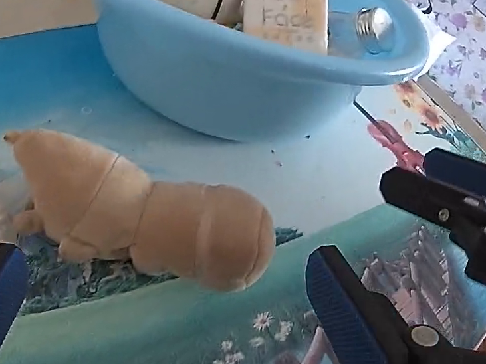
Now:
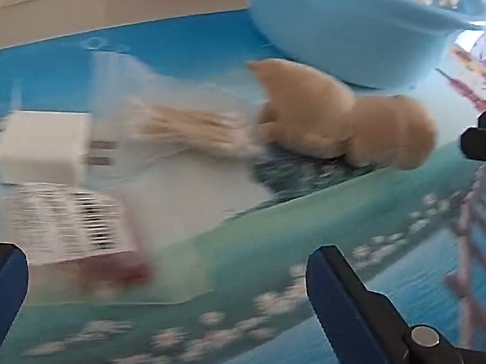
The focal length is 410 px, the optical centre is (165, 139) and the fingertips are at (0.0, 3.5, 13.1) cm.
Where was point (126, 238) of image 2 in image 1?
out of view
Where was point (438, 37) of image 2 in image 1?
[328, 85]
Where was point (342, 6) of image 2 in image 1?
[181, 47]
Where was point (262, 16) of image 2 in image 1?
[106, 42]
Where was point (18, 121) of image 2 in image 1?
out of view
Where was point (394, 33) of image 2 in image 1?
[258, 82]
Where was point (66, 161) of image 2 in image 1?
out of view
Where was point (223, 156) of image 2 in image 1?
out of view
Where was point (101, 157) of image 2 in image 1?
out of view
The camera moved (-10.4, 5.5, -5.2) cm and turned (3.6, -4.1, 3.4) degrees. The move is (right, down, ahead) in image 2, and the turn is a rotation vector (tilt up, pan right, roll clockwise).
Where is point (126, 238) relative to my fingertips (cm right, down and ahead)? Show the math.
In image 1: out of view, so can't triangulate
Estimated depth ≈ 17.1 cm
Right of the camera = (x - centre x) · depth / focal length = (126 - 165) · 17.1 / 410 = -1.6 cm
Down from the camera = (y - centre y) · depth / focal length = (238 - 139) · 17.1 / 410 = 4.1 cm
Offset = (right, down, depth) - fingertips = (-1.6, 4.1, 17.1) - (0.0, 3.5, 13.1) = (-1.6, 0.6, 4.0) cm
Would the fingertips close on that exact spot? no
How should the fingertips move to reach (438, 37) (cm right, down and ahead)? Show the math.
In image 1: (328, 85)
Lens distortion: too large to triangulate
Estimated depth ≈ 24.6 cm
Right of the camera ≈ 20.1 cm
Down from the camera ≈ -7.5 cm
Offset = (right, down, depth) - fingertips = (20.1, -7.5, 24.6) - (0.0, 3.5, 13.1) = (20.1, -11.0, 11.5) cm
Would the fingertips close on that exact spot? no
